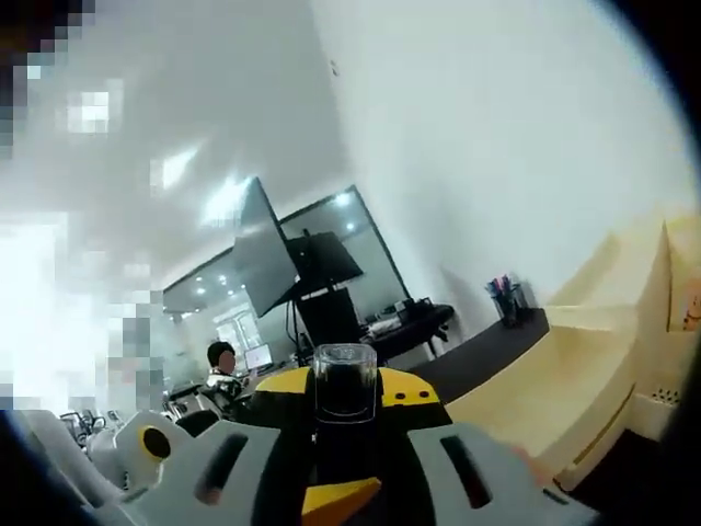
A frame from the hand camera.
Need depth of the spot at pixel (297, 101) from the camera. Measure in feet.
About 4.6 ft
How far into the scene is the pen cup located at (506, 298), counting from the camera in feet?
About 1.7 ft
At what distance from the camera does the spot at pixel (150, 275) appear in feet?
About 7.9 ft
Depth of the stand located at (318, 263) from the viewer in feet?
About 3.9 ft
